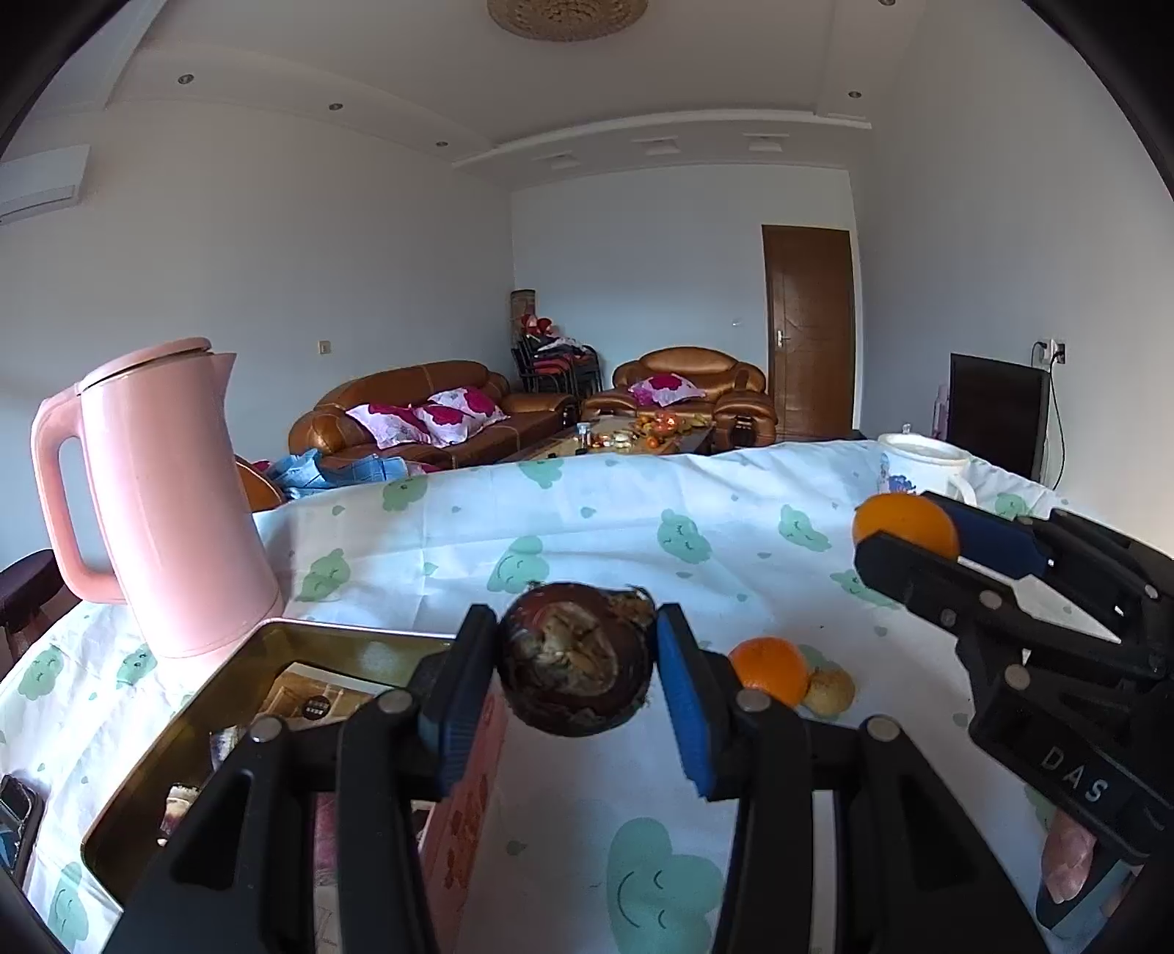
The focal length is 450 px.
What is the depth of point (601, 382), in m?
4.38
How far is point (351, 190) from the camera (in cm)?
233.0
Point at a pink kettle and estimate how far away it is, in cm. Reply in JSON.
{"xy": [193, 574], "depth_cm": 22.4}
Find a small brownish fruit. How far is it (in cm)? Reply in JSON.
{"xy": [572, 647], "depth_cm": 10.2}
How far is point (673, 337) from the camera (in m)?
4.05
